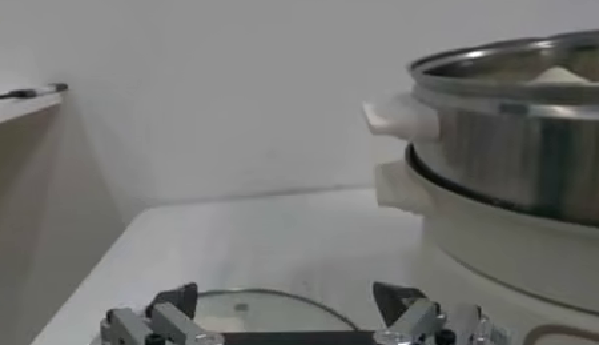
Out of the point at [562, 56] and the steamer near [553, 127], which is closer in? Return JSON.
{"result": "steamer near [553, 127]"}

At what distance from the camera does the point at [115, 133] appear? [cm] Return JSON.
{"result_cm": 69.0}

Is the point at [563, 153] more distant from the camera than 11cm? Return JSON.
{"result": true}

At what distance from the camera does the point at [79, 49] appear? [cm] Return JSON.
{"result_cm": 64.9}

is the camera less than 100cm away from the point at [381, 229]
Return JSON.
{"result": true}

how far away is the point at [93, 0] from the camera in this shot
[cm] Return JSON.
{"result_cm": 62.8}

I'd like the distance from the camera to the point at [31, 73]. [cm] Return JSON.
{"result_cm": 65.9}

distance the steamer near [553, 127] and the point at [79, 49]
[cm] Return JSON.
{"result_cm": 64.6}

